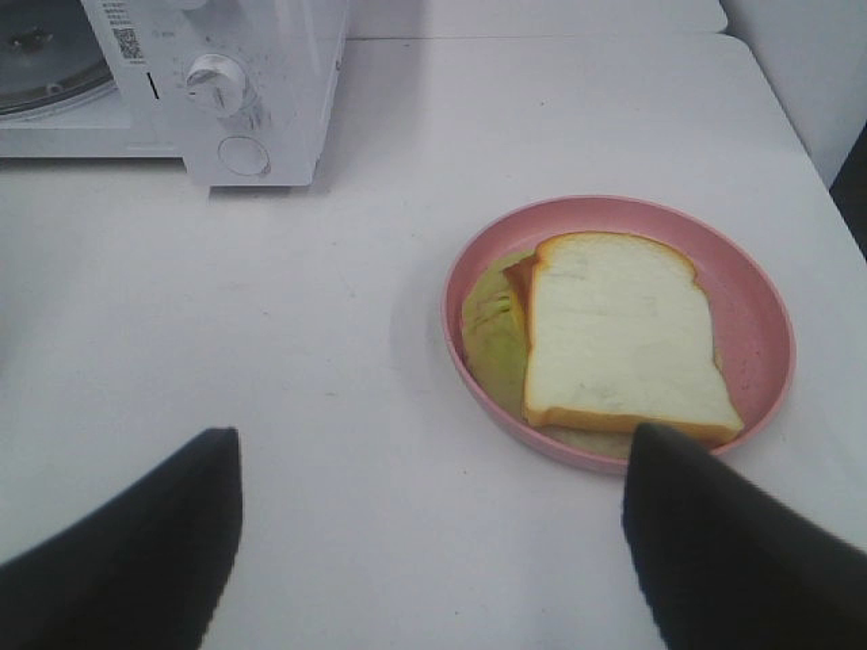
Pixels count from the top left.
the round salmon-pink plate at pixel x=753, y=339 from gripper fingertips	0.364 metres.
